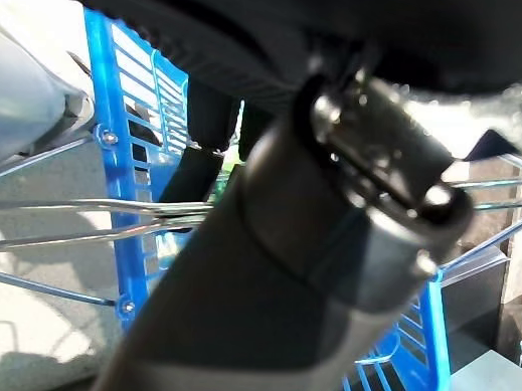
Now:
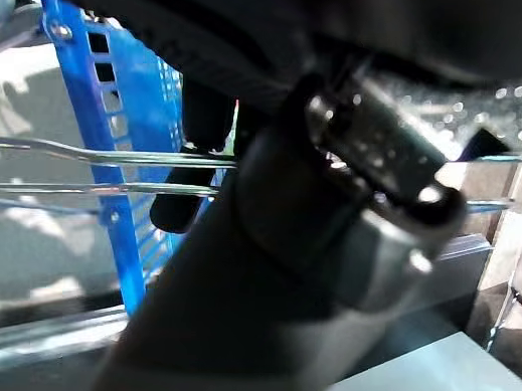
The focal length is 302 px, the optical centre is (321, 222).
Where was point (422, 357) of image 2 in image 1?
[457, 383]
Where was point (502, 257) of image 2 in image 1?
[519, 267]
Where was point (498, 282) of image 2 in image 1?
[520, 293]
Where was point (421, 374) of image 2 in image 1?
out of view
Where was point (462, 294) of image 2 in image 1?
[486, 310]
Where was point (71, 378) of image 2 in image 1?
out of view
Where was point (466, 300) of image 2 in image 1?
[491, 316]
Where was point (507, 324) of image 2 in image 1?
out of view
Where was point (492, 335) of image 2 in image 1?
out of view
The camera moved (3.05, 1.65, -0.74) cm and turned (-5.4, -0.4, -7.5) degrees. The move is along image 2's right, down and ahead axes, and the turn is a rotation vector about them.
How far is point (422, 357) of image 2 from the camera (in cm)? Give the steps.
In image 1: (457, 383)
Lens distortion: small
With the camera's turn undone = (457, 383) rotated by (5.4, 0.4, 7.5) degrees = (434, 364)
Parallax in x = 434 - 422 = 12 px
Pixels from centre = 434 - 321 = 113 px
Depth = (focal length * move right - pixels from centre * move ahead) / parallax = (302 * 3.05 - 113 * (-0.74)) / 12 = (921.1 - (-83.62)) / 12 = 1004.72 / 12 = 83.7 cm
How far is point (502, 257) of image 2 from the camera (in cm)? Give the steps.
In image 1: (519, 267)
Lens distortion: small
With the camera's turn undone = (519, 267) rotated by (5.4, 0.4, 7.5) degrees = (514, 264)
Parallax in x = 514 - 502 = 12 px
Pixels from centre = 514 - 321 = 193 px
Depth = (focal length * move right - pixels from centre * move ahead) / parallax = (302 * 3.05 - 193 * (-0.74)) / 12 = (921.1 - (-142.82)) / 12 = 1063.92 / 12 = 88.7 cm
